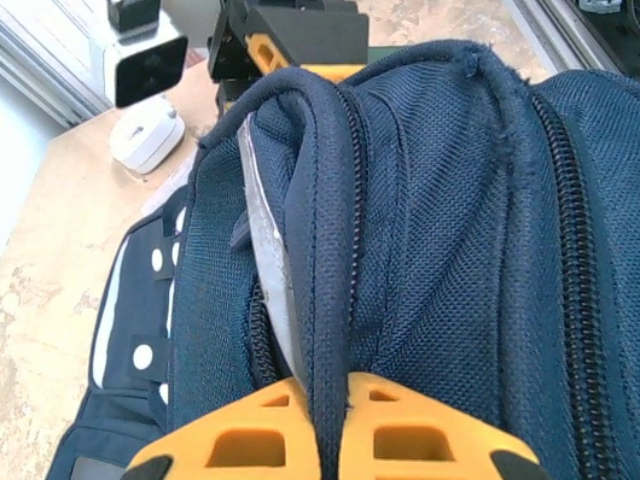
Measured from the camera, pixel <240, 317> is 4.5 in away.
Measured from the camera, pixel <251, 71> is 10.6 in away.
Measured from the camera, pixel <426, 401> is 3.1 in away.
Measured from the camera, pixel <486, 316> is 3.4 in away.
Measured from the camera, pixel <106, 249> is 21.3 in away.
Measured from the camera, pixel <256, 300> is 4.4 in away.
